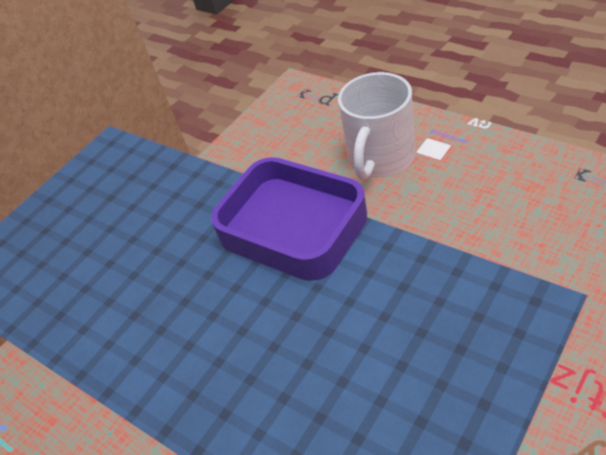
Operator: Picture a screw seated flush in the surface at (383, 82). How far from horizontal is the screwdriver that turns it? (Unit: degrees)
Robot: 0°
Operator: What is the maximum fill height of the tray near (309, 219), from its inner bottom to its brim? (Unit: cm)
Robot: 2.8 cm
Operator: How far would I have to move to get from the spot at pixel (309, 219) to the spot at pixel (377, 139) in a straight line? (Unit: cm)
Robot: 11.0 cm
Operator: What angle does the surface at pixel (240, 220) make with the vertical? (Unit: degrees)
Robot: 90°
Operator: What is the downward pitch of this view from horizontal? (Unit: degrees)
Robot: 47°
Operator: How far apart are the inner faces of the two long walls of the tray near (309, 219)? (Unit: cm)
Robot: 10.1 cm
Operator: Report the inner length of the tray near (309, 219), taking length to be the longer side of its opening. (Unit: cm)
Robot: 12.9 cm
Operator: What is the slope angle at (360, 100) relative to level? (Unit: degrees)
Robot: 90°
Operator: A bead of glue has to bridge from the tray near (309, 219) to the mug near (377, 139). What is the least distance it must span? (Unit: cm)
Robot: 0.7 cm
